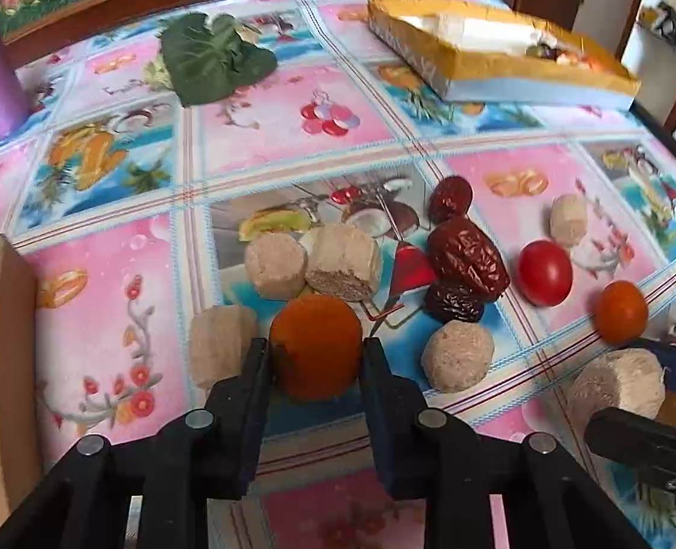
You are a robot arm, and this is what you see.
- Could you work out the distance between the orange located at <316, 347> and the worktop located at <257, 136>?
a) 0.245 meters b) 0.167 meters
- b
- Give me the direct distance from the point at <626, 238> to the point at <181, 263>.
a) 0.439 meters b) 0.277 meters
- b
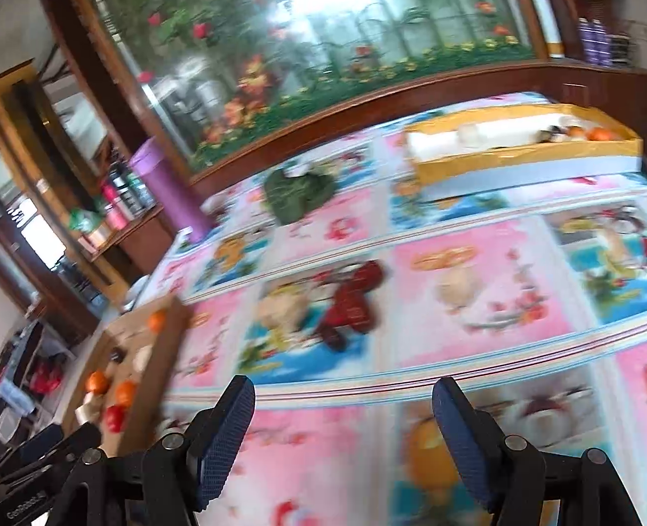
- Could you work out the distance between the dates located at <355, 299> and the point at <227, 448>?
a) 0.101 meters b) 0.044 meters c) 0.067 meters d) 0.154 meters
- d
- Give me the direct distance from the point at <399, 114> to the box located at <526, 155>.
a) 0.689 meters b) 0.462 meters c) 1.026 meters d) 1.529 meters
- c
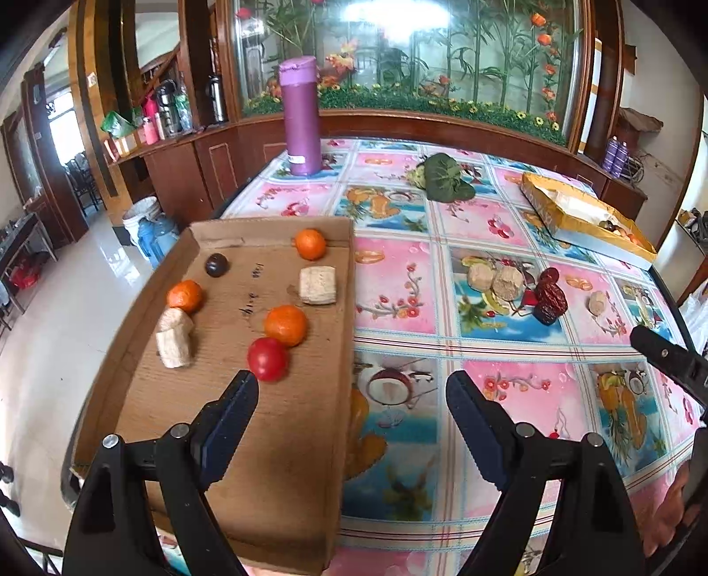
- Could you work out the distance between the dark plum located at <216, 265> and the point at <526, 254>?
a) 0.369 meters b) 0.724 meters
- a
- Give me the direct distance from the red tomato located at <267, 358> to the purple flask located at <302, 116>.
a) 2.019 meters b) 0.393 meters c) 0.678 meters d) 1.170 meters
- b
